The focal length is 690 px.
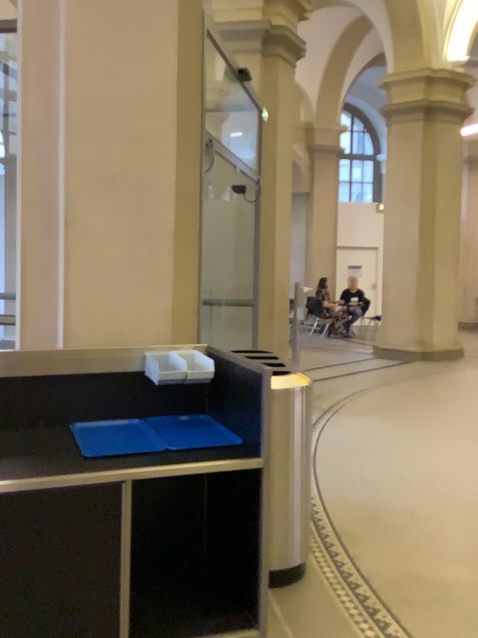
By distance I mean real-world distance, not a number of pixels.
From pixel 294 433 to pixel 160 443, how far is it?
2.76ft

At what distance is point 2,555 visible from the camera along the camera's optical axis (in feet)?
7.77

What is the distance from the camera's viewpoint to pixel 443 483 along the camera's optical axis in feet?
16.2

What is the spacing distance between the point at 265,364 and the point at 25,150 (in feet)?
5.29

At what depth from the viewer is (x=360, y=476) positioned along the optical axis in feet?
16.7

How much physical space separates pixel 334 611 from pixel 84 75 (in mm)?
2699

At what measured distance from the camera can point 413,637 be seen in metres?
3.03

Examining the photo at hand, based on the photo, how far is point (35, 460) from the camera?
8.72ft

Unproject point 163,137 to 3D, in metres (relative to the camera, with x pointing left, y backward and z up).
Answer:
(0.37, -3.36, 0.89)

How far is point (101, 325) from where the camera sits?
3241 millimetres

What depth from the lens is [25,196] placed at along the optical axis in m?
3.33

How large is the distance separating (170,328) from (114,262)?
1.58 feet

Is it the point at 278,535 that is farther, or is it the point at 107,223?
the point at 278,535

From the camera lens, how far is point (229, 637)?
273 cm

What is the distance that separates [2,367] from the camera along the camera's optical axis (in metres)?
2.97

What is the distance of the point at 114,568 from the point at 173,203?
1.74 metres

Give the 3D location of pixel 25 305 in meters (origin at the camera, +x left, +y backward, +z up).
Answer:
(1.04, -3.37, 0.07)

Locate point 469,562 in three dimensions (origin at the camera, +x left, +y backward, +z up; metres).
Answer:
(-1.22, -3.79, -1.28)

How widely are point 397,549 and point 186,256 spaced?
199cm
